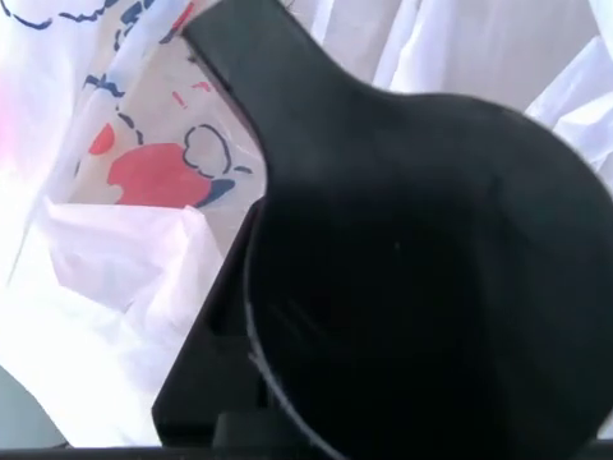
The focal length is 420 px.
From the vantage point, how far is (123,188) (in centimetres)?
18.5

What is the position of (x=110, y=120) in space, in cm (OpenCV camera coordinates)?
(-8.6, -4.8, 18.3)

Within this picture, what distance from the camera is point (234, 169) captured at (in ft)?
0.668

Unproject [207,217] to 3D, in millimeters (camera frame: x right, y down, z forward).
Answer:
(-46, -6, 196)

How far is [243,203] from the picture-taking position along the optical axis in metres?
0.201

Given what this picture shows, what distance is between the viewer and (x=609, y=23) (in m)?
0.141

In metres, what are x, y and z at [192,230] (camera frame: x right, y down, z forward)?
(-0.044, 0.000, 0.164)

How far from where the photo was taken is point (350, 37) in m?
0.233

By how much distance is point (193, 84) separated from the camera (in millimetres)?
202

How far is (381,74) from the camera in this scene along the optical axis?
222 mm

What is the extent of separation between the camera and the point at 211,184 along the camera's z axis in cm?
19.9

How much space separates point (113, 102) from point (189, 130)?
0.035 meters

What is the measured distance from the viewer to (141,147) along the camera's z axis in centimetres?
18.9
